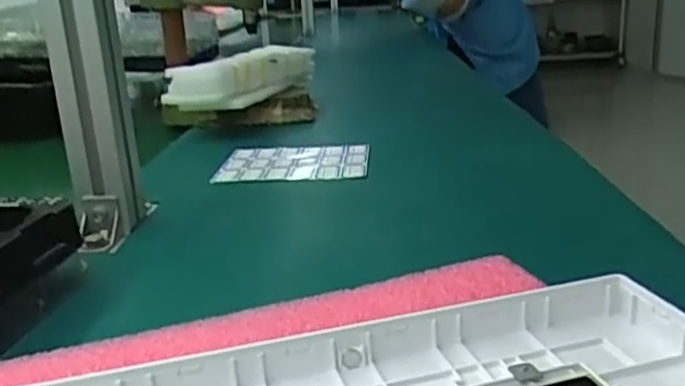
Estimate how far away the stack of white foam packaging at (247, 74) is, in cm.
96.0
